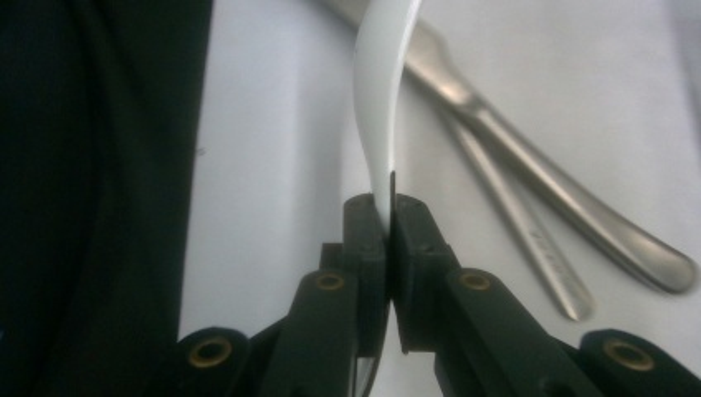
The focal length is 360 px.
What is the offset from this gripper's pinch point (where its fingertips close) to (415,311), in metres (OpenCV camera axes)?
(0.005, 0.017, -0.038)

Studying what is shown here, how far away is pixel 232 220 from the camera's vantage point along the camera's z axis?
13.7 cm

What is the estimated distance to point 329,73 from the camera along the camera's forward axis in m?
0.155

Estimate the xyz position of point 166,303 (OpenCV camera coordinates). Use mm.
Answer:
(-79, 45, 154)

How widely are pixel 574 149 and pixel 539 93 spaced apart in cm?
2.9

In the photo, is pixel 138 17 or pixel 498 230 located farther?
pixel 138 17

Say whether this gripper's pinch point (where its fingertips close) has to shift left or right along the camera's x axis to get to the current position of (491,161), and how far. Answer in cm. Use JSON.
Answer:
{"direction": "right", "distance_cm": 4.9}

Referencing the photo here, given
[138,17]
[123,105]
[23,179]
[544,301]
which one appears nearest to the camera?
[544,301]

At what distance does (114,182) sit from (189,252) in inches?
3.62

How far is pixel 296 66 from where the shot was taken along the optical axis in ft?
0.508

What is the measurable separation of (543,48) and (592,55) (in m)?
0.024

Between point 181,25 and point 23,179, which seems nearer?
point 23,179

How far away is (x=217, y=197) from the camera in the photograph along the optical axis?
139mm

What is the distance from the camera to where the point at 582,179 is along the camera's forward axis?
0.151 meters

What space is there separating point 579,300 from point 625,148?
0.071m

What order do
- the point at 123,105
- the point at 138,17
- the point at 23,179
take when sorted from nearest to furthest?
1. the point at 23,179
2. the point at 123,105
3. the point at 138,17

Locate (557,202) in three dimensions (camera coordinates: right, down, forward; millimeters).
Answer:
(83, 2, 143)

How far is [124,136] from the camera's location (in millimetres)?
197

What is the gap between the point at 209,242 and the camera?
13.5cm

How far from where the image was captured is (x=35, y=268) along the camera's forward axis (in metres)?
0.162

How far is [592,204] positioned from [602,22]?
93 mm

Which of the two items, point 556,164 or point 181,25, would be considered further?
point 181,25

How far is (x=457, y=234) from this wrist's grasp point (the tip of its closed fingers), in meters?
0.045

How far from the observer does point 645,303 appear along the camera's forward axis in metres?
0.139

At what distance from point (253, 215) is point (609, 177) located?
148mm

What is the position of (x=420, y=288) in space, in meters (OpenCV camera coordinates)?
(0.014, 0.018, 0.073)

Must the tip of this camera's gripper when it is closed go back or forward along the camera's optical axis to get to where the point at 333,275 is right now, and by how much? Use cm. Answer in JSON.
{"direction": "back", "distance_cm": 4.0}
